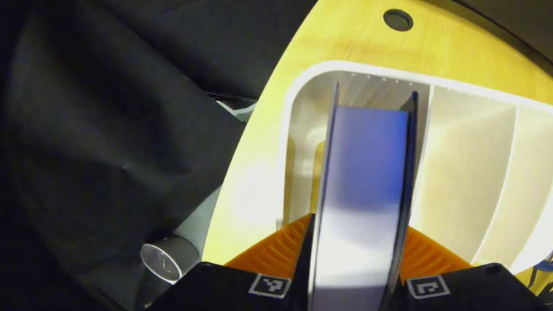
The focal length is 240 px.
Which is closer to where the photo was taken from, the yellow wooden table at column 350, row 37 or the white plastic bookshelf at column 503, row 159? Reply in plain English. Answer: In the comparison between the yellow wooden table at column 350, row 37 and the white plastic bookshelf at column 503, row 159, the closer to the camera is the white plastic bookshelf.
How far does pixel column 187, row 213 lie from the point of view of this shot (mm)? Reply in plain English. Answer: The distance between the lens and pixel column 187, row 213 is 1073 mm.
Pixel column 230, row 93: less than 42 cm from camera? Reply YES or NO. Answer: NO.
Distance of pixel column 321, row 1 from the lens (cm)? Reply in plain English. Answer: Seen from the camera, pixel column 321, row 1 lies at a depth of 33.2 cm.
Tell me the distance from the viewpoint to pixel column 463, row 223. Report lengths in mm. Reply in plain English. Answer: Along the camera's viewing axis, pixel column 463, row 223 is 165 mm out.
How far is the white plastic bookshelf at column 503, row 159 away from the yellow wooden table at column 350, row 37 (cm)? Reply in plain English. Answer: Measured point to point, the white plastic bookshelf at column 503, row 159 and the yellow wooden table at column 350, row 37 are 31.2 cm apart.
